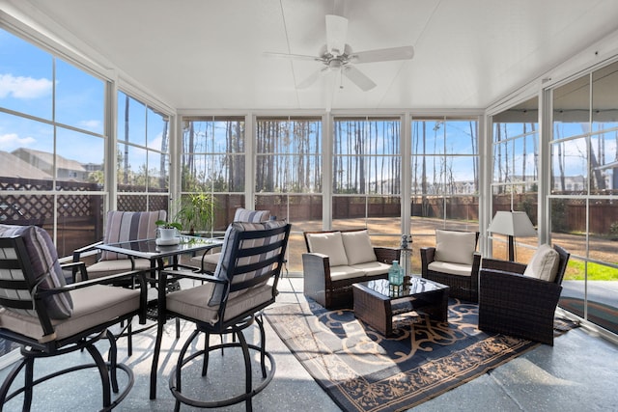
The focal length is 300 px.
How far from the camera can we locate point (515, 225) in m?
3.48

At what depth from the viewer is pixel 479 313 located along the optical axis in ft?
9.72

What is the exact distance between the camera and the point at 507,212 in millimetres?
3584

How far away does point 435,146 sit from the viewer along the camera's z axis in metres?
4.91

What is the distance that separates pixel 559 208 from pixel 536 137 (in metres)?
0.99

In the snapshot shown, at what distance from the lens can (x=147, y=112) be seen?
4309 millimetres

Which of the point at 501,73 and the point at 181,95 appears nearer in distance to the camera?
the point at 501,73

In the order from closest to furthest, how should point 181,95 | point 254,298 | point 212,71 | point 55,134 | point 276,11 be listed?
point 254,298, point 276,11, point 55,134, point 212,71, point 181,95

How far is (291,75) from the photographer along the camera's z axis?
353 cm

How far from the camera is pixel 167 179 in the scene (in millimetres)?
4867

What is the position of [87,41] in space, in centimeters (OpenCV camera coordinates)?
(-210, -157, 285)

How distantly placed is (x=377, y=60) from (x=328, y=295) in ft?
8.21

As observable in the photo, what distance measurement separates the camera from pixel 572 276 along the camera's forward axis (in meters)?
3.28

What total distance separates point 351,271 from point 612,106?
10.0 feet

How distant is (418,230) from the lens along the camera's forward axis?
492 cm

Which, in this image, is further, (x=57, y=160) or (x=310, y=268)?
(x=310, y=268)

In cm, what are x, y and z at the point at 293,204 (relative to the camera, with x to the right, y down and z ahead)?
(-26, -3, 491)

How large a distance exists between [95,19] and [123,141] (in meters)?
1.56

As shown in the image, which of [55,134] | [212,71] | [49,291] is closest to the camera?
[49,291]

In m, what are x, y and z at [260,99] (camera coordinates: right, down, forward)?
(-0.72, -1.56, 4.42)

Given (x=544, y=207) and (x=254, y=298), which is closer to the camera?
(x=254, y=298)

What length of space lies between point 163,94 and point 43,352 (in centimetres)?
368

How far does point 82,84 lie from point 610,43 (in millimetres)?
5135
